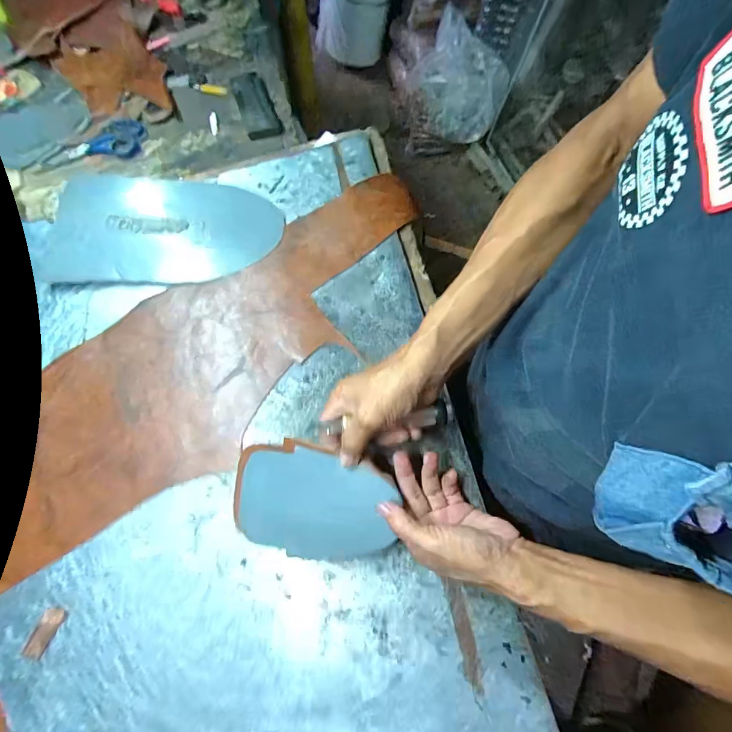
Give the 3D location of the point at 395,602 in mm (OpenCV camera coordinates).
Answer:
(28, 225, 399)

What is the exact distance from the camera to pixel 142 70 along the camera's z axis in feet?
2.42

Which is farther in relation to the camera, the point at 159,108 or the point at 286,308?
the point at 159,108

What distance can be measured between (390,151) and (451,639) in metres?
1.80

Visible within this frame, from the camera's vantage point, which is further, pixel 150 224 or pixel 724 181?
pixel 150 224

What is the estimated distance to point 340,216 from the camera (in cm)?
55.4

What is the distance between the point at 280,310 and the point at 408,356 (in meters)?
0.22

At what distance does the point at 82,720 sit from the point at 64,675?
4.3cm

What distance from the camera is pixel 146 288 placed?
21.35 inches

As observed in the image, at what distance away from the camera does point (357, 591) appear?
405 millimetres

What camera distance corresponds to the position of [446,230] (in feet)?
5.88

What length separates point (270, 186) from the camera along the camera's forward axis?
587 mm

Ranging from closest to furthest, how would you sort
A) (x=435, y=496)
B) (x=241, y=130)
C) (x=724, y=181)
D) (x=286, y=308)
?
(x=724, y=181) → (x=435, y=496) → (x=286, y=308) → (x=241, y=130)

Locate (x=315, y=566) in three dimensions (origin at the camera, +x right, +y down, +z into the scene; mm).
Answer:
(-50, 198, 415)

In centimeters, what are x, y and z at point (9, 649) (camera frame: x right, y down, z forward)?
(-34.2, 27.2, 40.4)

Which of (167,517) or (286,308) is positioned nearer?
(167,517)

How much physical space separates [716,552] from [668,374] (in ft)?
0.31

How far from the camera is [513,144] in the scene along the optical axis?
1.72 metres

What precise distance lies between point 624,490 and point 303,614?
31.2 cm

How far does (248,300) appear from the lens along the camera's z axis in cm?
53.0

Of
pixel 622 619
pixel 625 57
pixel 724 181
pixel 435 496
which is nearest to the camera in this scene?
pixel 724 181

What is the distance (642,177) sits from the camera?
0.774ft

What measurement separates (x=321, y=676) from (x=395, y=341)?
0.34m
